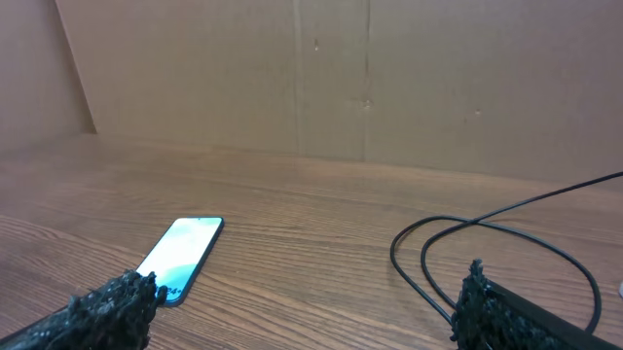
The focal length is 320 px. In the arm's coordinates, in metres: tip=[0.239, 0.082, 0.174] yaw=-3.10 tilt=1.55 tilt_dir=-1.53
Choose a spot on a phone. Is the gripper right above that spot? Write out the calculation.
Phone: at (178, 254)
Going straight down, the gripper lands: below the image
Offset right in the image ~ -0.174 m
Offset up in the image ~ 0.243 m
Image right, in the arm's axes = (cos(yaw), sin(yaw)) = (cos(-3.10), sin(-3.10)) = (-0.999, -0.042)
Image up, in the arm's axes = (-sin(yaw), cos(yaw)) = (0.042, -0.999)
Move = offset right * image right + offset up * image up = -0.174 * (-0.999, -0.042) + 0.243 * (0.042, -0.999) = (0.184, -0.235) m
New position = tip + move = (0.239, 0.082) + (0.184, -0.235) = (0.423, -0.153) m
Length of the move = sqrt(0.184**2 + (-0.235)**2) = 0.298 m
Lined up (within 0.02 m)? 0.298 >= 0.02, so no
